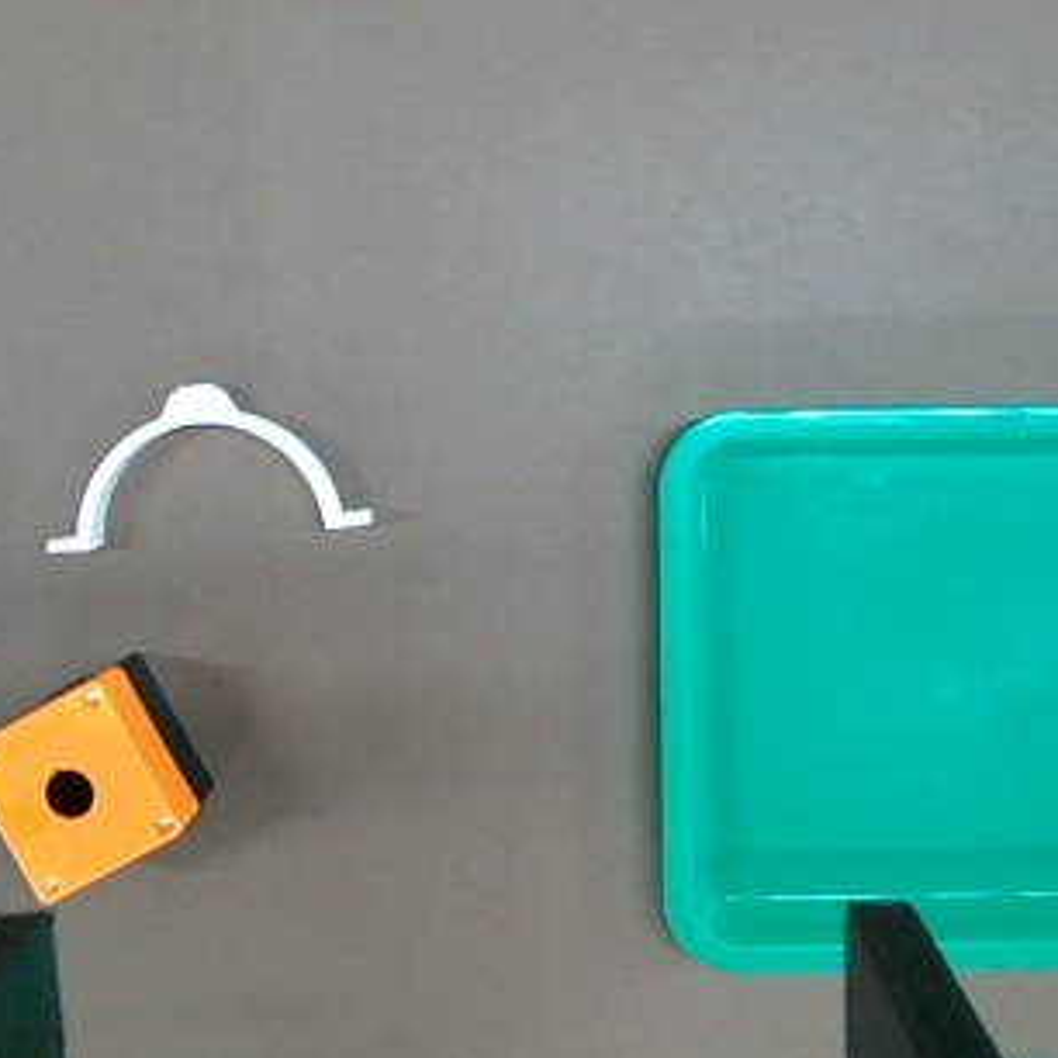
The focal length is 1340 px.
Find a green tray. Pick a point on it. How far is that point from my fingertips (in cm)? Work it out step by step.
Where the fingertips would meet: pixel (452, 931), depth: about 16.4 cm
Green tray: pixel (1021, 672), depth: about 64.1 cm
Ahead = object depth - fingertip depth = 64.1 - 16.4 = 47.7 cm
Right of the fingertips: about 24.2 cm
Down from the fingertips: about 5.0 cm
Distance = sqrt(ahead^2 + right^2 + down^2) = sqrt(47.7^2 + 24.2^2 + 5.0^2) = 53.7 cm
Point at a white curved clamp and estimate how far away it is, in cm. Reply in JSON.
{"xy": [198, 406], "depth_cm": 62.2}
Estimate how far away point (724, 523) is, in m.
0.637
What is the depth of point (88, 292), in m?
0.633
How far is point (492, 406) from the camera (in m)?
0.636
